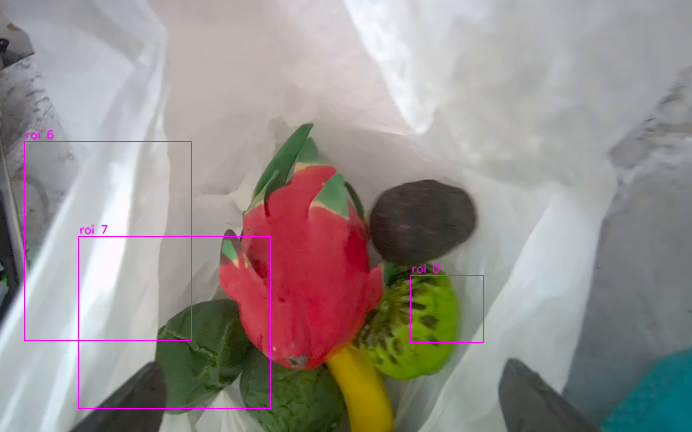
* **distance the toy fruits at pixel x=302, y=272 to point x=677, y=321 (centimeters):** 29.9
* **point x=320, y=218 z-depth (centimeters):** 19.5
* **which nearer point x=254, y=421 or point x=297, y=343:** point x=297, y=343
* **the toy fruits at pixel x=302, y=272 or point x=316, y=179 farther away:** point x=316, y=179
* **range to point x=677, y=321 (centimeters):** 27.8
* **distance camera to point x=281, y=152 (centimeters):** 24.2
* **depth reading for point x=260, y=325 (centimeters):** 17.5
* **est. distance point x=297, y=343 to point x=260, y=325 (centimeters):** 2.1
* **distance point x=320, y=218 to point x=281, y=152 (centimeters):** 7.2
